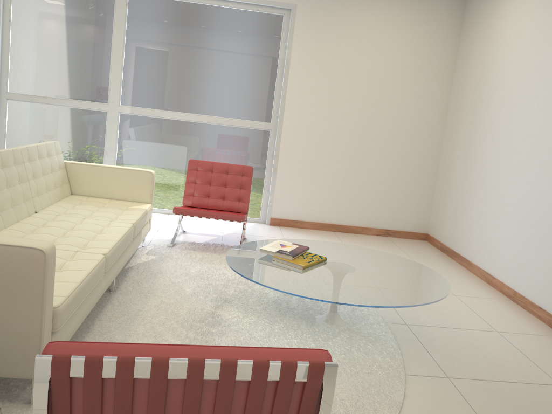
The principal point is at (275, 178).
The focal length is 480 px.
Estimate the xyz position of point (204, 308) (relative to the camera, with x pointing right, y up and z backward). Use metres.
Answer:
(-0.49, -0.90, -3.30)

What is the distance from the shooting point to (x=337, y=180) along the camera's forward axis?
237 inches

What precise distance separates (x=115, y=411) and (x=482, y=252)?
449 centimetres

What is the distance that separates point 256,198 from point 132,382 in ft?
16.2

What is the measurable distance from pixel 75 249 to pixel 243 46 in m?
3.60

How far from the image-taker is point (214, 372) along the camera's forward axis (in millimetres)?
1127

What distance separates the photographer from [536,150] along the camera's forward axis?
417cm

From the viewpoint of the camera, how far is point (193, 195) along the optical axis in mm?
5031

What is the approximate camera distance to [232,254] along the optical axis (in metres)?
3.30

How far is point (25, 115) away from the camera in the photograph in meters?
5.68

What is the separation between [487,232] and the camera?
482 centimetres

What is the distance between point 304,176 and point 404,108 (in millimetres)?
1512

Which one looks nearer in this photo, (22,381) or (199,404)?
(199,404)

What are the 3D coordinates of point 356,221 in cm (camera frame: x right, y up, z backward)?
(103, -54, -612)

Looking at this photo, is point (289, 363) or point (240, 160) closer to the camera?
point (289, 363)

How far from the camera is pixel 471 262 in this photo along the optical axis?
505 cm

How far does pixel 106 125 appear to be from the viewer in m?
5.77

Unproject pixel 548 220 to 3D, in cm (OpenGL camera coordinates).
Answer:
(224, -34, -392)

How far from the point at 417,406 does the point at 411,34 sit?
4573 millimetres

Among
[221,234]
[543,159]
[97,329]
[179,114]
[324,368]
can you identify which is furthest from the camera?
[179,114]

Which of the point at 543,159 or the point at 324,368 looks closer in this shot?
the point at 324,368

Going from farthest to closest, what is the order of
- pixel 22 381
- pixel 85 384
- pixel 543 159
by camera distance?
pixel 543 159 → pixel 22 381 → pixel 85 384

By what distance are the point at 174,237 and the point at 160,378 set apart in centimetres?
373
